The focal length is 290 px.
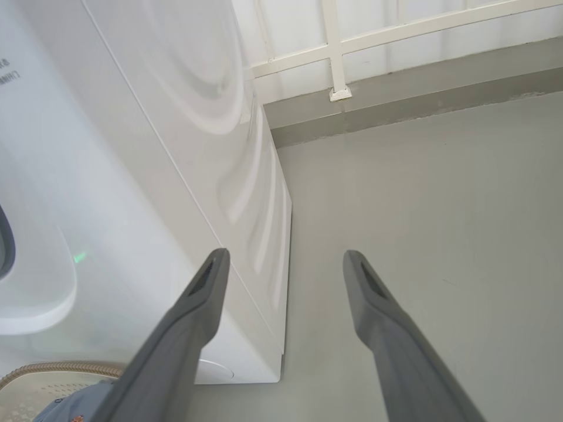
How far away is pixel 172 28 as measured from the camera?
24.3 centimetres

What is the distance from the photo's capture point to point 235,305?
28.6cm

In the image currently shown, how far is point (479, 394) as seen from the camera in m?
0.339

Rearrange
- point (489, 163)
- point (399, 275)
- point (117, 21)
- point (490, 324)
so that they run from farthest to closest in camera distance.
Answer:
1. point (489, 163)
2. point (399, 275)
3. point (490, 324)
4. point (117, 21)

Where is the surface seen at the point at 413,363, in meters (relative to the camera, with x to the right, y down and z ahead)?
(0.029, 0.034, 0.064)

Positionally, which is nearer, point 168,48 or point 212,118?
point 168,48

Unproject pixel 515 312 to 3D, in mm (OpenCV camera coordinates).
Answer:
(326, 142, 397)

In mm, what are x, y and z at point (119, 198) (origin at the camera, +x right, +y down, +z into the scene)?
(-102, -8, 179)

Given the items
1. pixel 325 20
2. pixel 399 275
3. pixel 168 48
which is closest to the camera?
pixel 168 48

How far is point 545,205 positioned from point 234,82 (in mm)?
581

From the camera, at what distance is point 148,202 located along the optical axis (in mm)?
186

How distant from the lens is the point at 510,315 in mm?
396

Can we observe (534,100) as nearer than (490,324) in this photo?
No

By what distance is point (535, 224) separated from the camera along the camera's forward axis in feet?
1.617

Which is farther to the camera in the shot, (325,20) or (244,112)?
(325,20)

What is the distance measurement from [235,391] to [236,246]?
0.250 meters

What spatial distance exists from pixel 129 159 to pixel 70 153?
3.1cm

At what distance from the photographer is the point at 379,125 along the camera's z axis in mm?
900

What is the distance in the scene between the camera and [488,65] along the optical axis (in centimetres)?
86.0

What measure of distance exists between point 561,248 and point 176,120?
0.583 meters

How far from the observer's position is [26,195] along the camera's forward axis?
206 mm

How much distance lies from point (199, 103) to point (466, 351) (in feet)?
1.461

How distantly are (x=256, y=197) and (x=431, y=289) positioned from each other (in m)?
0.312
